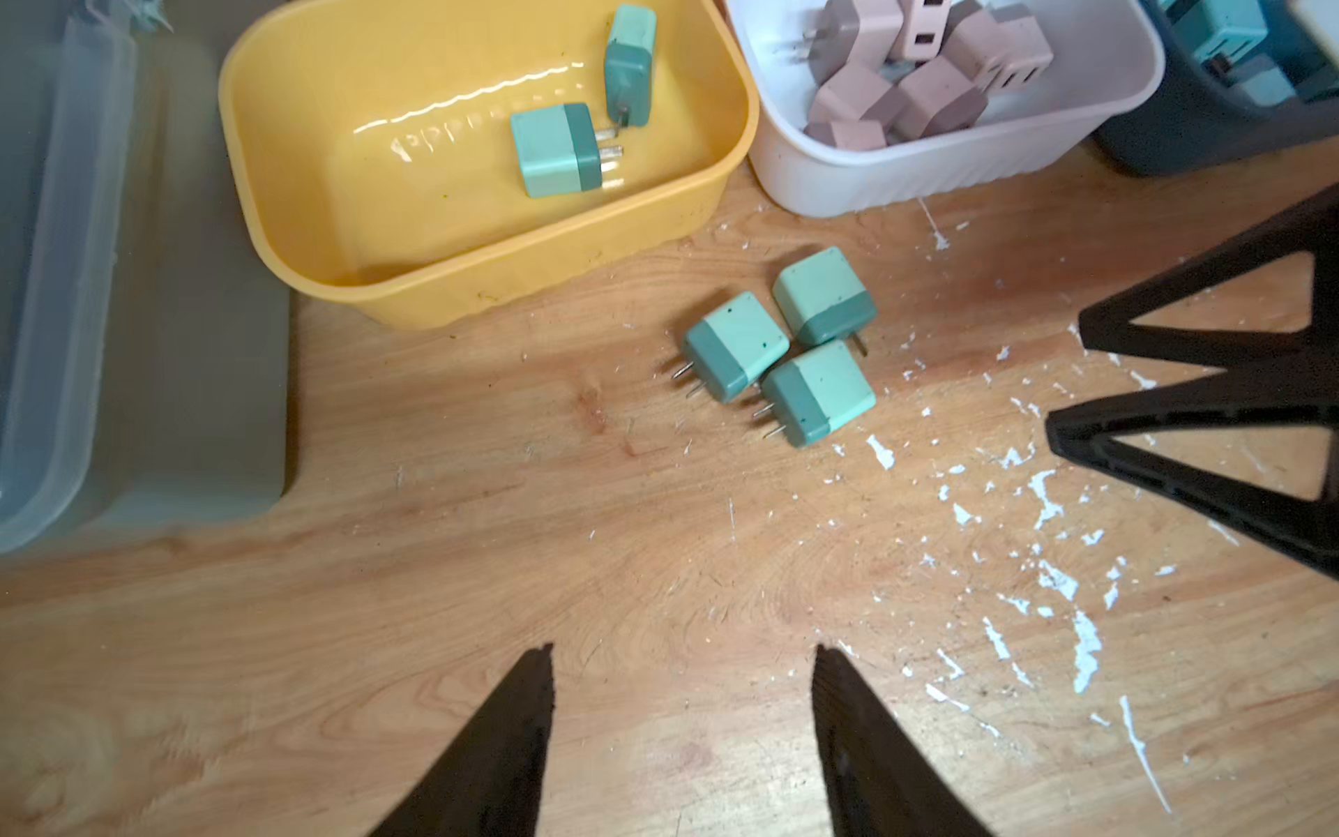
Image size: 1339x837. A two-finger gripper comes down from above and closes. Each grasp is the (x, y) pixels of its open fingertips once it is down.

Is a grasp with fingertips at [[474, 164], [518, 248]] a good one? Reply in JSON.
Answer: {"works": false, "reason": "misses"}

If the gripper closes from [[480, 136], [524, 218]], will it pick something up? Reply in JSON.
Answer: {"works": false, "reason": "slips"}

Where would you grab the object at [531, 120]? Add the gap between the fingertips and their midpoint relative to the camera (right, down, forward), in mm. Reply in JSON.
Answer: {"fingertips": [[506, 175], [614, 158]], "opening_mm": 67, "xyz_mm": [-71, -138, 290]}

